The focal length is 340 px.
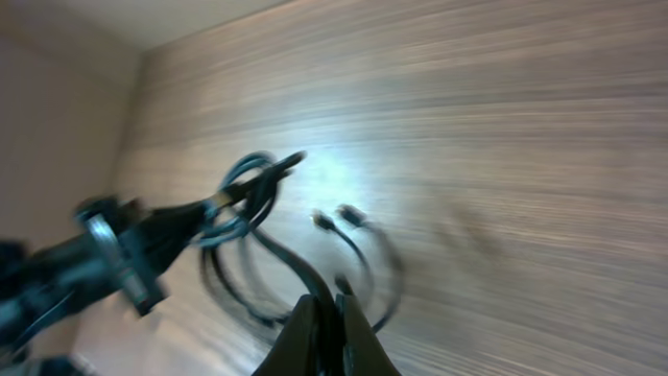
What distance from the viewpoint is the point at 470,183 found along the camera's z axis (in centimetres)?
38.6

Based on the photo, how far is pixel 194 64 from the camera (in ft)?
2.503

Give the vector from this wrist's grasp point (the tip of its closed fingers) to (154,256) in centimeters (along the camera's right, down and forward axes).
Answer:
(-14.4, 2.2, 18.2)

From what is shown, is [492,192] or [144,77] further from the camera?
[144,77]

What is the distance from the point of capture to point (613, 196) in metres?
0.314

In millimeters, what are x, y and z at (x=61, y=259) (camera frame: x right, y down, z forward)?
(-205, 55, 255)

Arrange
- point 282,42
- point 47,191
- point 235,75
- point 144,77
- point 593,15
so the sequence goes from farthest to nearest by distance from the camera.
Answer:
point 144,77 > point 47,191 > point 235,75 > point 282,42 > point 593,15

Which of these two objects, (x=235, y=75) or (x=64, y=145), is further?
(x=64, y=145)

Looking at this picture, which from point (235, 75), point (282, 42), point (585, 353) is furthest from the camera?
point (235, 75)

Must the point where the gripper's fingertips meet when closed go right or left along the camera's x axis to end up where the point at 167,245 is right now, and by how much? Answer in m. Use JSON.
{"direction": "left", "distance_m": 0.137}

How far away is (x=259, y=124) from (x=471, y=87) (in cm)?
35.4

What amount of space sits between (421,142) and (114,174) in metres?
0.807

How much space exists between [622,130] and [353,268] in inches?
12.67

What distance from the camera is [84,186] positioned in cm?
83.0

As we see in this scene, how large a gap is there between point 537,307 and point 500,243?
68 mm

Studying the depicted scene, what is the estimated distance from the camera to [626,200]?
0.308m

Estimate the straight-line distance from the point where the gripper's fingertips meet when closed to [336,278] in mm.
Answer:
370

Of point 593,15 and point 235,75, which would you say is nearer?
point 593,15

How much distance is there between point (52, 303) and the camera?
249 millimetres

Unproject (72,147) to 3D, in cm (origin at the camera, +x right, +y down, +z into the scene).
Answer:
(-61.9, -9.3, 80.4)

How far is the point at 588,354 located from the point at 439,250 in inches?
6.21

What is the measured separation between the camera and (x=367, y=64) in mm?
500

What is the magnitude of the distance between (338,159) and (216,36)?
1.514ft

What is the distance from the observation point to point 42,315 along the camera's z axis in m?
0.246

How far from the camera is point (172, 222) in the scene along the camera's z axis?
0.288 metres

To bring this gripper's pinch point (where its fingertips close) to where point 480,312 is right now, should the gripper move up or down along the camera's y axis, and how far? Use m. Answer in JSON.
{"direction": "down", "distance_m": 0.097}

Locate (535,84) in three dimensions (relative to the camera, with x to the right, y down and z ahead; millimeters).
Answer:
(226, -113, 370)
